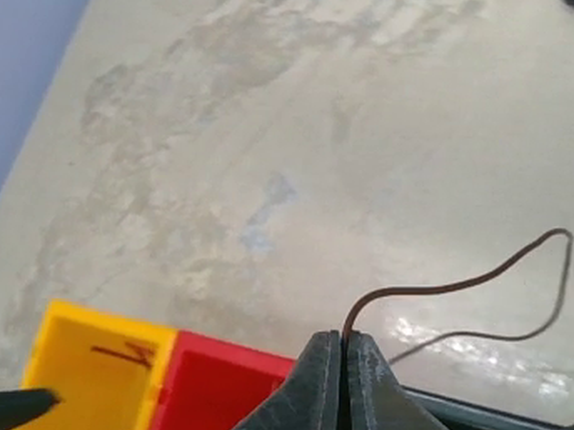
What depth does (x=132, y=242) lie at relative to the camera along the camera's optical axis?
51.6 cm

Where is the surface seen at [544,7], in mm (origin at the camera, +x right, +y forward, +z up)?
(146, 367, 117)

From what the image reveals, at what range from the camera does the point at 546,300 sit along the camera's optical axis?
0.307 m

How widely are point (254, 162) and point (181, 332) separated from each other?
0.531ft

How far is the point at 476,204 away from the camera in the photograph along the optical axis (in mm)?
349

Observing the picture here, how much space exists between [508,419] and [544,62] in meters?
0.213

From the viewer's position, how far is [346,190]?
407 mm

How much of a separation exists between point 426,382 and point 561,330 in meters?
0.074

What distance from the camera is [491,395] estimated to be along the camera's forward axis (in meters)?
0.307

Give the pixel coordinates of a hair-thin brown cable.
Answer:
(476, 282)

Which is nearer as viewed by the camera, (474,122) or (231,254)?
(474,122)

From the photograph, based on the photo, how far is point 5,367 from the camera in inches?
22.04

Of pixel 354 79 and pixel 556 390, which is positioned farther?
pixel 354 79

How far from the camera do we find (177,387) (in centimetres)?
33.2

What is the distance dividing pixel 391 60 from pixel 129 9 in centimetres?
31.5

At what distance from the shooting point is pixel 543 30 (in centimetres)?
36.2

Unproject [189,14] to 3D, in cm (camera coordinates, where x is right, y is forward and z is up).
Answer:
(-8.0, 57.6, 16.8)

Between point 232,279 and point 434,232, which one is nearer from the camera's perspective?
point 434,232
